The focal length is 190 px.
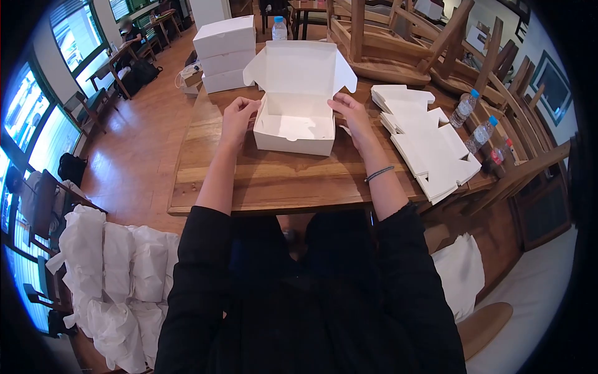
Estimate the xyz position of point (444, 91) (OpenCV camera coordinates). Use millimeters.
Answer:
(638, -379, 539)

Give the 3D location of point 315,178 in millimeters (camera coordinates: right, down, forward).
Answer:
(49, -7, 396)

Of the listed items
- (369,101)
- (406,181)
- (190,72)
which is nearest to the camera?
(406,181)

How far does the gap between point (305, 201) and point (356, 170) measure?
134mm

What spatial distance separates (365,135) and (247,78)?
0.923 feet

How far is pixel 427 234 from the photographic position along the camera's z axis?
0.594 meters

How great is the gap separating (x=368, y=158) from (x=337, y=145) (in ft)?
0.327

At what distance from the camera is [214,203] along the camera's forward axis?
0.320m

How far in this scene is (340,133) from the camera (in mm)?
460

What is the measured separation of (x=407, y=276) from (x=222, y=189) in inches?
14.30

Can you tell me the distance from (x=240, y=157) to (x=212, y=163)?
10.5 centimetres

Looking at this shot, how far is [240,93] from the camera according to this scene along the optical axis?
0.509 metres

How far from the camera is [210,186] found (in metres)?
0.320

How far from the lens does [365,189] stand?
0.379m

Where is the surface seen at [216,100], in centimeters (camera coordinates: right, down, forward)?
(-22.7, -24.6, 51.2)

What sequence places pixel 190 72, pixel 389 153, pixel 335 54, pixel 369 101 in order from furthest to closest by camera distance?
1. pixel 190 72
2. pixel 369 101
3. pixel 389 153
4. pixel 335 54

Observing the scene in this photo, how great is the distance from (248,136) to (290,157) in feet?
0.366

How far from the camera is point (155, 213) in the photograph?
3.654ft

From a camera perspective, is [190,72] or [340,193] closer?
[340,193]

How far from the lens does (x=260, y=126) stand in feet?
1.491

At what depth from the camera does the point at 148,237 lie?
0.381m

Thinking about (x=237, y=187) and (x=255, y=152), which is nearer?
(x=237, y=187)

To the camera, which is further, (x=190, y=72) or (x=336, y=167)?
(x=190, y=72)
